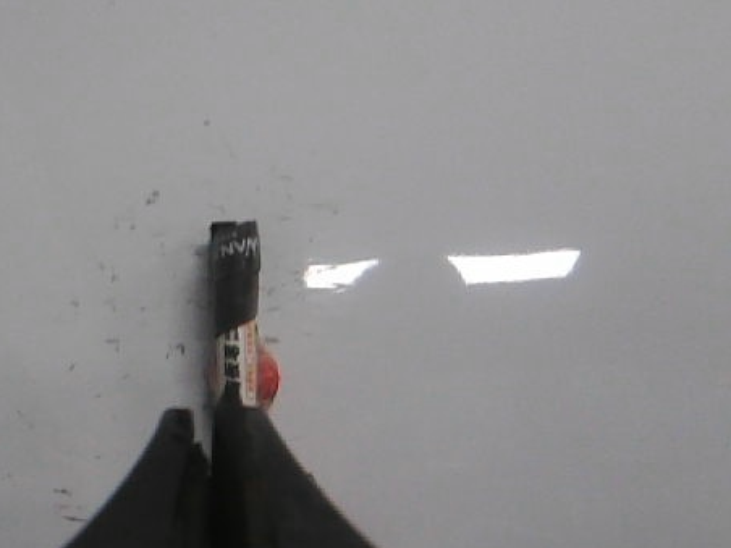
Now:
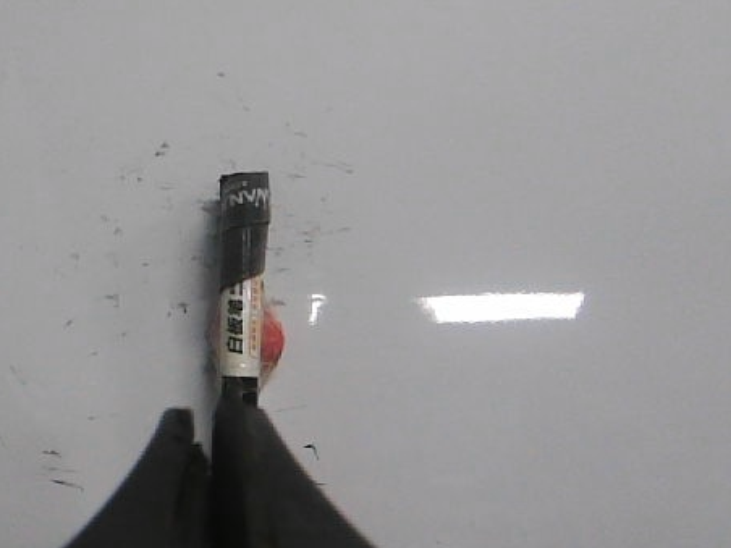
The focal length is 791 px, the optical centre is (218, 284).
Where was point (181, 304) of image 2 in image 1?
[179, 346]
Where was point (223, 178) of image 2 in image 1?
[214, 226]
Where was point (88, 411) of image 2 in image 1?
[94, 450]
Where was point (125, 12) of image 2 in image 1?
[112, 63]
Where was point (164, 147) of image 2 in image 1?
[155, 196]
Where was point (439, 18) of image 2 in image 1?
[416, 58]
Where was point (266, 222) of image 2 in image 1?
[256, 269]
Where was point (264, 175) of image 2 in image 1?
[253, 224]
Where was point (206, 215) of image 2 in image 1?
[198, 259]
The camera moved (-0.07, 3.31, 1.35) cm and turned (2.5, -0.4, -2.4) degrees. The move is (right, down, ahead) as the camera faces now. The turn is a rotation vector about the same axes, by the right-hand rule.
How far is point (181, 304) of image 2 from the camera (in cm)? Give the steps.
In image 1: (179, 346)
Lens distortion: small
Corrected for the turn = (179, 346) rotated by (-2.5, 0.4, 2.4) degrees = (181, 379)
Parallax in y = 379 - 304 = 75 px
Pixels from centre = 379 - 284 = 95 px
Depth = (focal length * move down - pixels from centre * move ahead) / parallax = (791 * 3.31 - 95 * 1.35) / 75 = (2618.21 - 128.25) / 75 = 2489.96 / 75 = 33.2 cm
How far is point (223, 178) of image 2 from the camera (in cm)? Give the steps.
In image 1: (214, 226)
Lens distortion: small
Corrected for the turn = (214, 226) rotated by (-2.5, 0.4, 2.4) degrees = (221, 261)
Parallax in y = 261 - 178 = 83 px
Pixels from centre = 261 - 284 = -23 px
Depth = (focal length * move down - pixels from centre * move ahead) / parallax = (791 * 3.31 - (-23) * 1.35) / 83 = (2618.21 - (-31.05)) / 83 = 2649.26 / 83 = 31.9 cm
